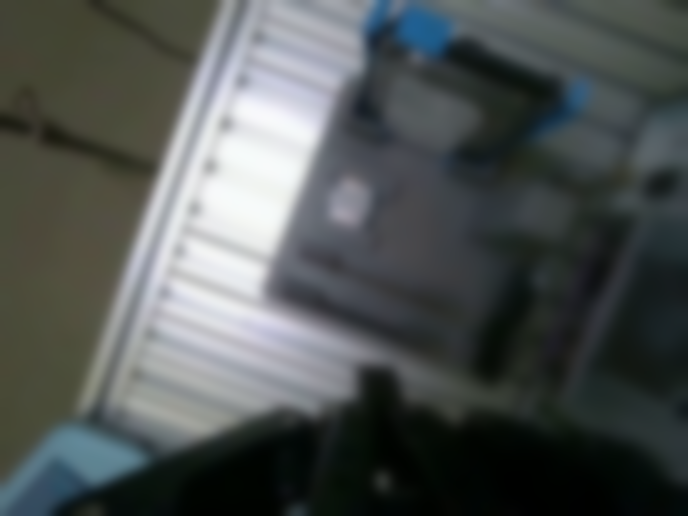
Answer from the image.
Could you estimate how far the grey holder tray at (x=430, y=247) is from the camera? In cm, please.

About 36.9 cm.

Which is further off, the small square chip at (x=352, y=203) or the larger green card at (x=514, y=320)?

The small square chip sits farther back.

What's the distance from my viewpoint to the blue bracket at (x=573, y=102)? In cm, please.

Depth: 20.8 cm.

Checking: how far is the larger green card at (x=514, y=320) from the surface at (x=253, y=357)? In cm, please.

It comes to 22.3 cm.

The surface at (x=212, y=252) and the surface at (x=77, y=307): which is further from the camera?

The surface at (x=77, y=307), it's more distant.

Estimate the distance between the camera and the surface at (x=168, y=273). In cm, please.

Estimated at 37.8 cm.

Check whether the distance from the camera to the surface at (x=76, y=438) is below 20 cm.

No.

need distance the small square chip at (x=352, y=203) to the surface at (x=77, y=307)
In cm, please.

The distance is about 110.3 cm.

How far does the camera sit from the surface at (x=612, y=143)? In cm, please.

37.2 cm or so.

